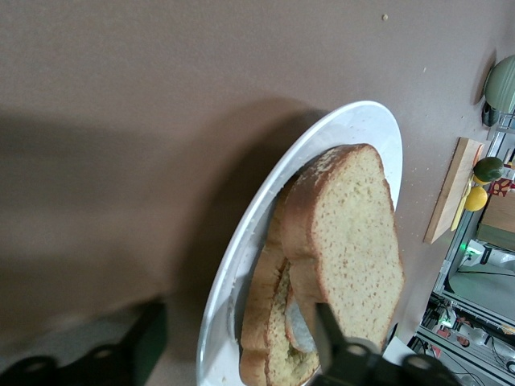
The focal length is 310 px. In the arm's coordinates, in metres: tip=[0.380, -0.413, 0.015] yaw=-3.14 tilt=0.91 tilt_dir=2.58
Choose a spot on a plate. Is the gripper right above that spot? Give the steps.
Plate: at (360, 122)
Where the gripper would land: (232, 307)
Gap right in the image: about 0.099 m
Gap up in the image: about 0.081 m
Image right, in the arm's axes = (cos(yaw), sin(yaw)) = (cos(-3.14), sin(-3.14)) = (-1.000, -0.002)
Image up, in the arm's axes = (-sin(yaw), cos(yaw)) = (0.002, -1.000)
Move = gap right * image right + gap up * image up = 0.099 * (-1.000, -0.002) + 0.081 * (0.002, -1.000) = (-0.099, -0.081) m
Goal = tip + move = (0.380, -0.413) + (-0.099, -0.081) = (0.281, -0.494) m
Length of the move = sqrt((-0.099)^2 + (-0.081)^2) = 0.128 m
Lined up (within 0.02 m)? 0.128 >= 0.02, so no
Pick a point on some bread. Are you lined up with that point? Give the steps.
Bread: at (339, 235)
Where the gripper would land: (232, 307)
Gap right in the image: about 0.050 m
Gap up in the image: about 0.036 m
Image right, in the arm's axes = (cos(yaw), sin(yaw)) = (cos(-3.14), sin(-3.14)) = (-1.000, -0.002)
Image up, in the arm's axes = (-sin(yaw), cos(yaw)) = (0.002, -1.000)
Move = gap right * image right + gap up * image up = 0.050 * (-1.000, -0.002) + 0.036 * (0.002, -1.000) = (-0.050, -0.036) m
Goal = tip + move = (0.380, -0.413) + (-0.050, -0.036) = (0.330, -0.449) m
Length of the move = sqrt((-0.050)^2 + (-0.036)^2) = 0.062 m
Lined up (within 0.02 m)? 0.062 >= 0.02, so no
